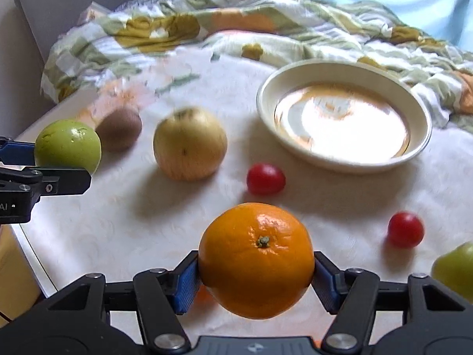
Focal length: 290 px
(1) If the arm must grab whichever item is horizontally nearer the right edge of the image, which does it take, the brown kiwi @ (x=119, y=128) or the large yellow-green apple @ (x=190, y=149)?
Solution: the large yellow-green apple
(2) For a close-range photo scan at the same distance, which of the large yellow-green apple @ (x=190, y=149) or the red cherry tomato @ (x=266, y=179) would take more shots to cover completely?
Solution: the large yellow-green apple
(3) If a hand at the photo's centre retreats from the brown kiwi @ (x=119, y=128), does it go right or left?
Solution: right
(4) Is the large yellow-green apple @ (x=190, y=149)'s pixel column index in the image higher than the small green apple @ (x=463, y=272)'s?
Solution: no
(5) I want a half-size crop that excludes the part of the cream bowl @ (x=344, y=68). Which half do I discard, right or left?
Solution: right
(6) If the red cherry tomato @ (x=266, y=179) were turned to face the small green apple @ (x=463, y=272), would it be facing to the left or right in the photo?
Solution: right
